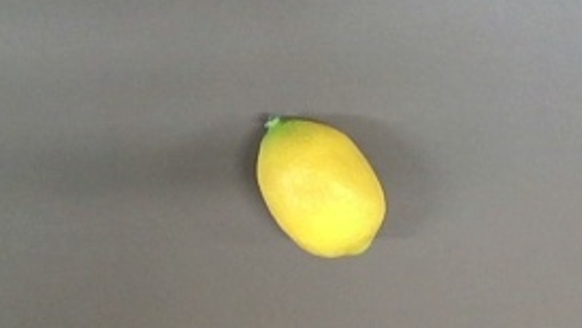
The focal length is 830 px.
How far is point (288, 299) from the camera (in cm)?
52.5
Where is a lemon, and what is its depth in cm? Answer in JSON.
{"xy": [316, 179], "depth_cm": 45.9}
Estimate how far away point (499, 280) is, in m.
0.524
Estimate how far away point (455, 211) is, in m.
0.512
